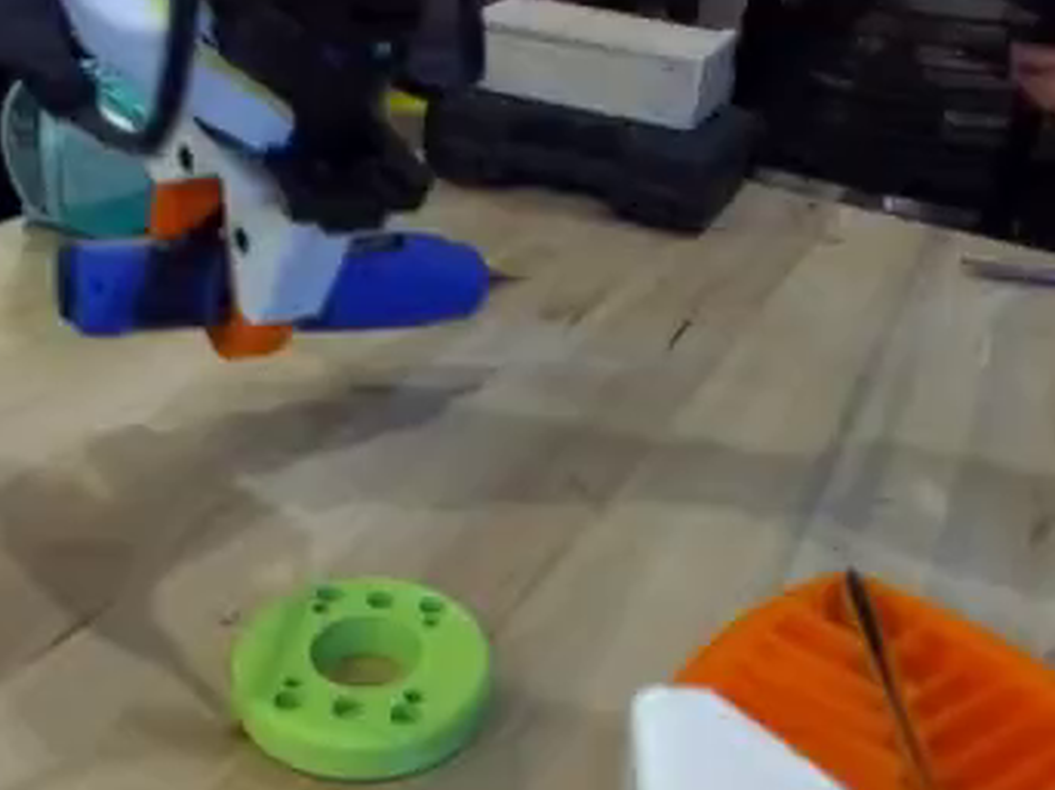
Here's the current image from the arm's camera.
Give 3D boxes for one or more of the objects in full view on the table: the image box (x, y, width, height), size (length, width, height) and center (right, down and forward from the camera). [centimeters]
1. green round plastic disc: [231, 578, 258, 203]; [8.3, 8.0, 2.1]; [-5.7, 10.0, 37.9] cm

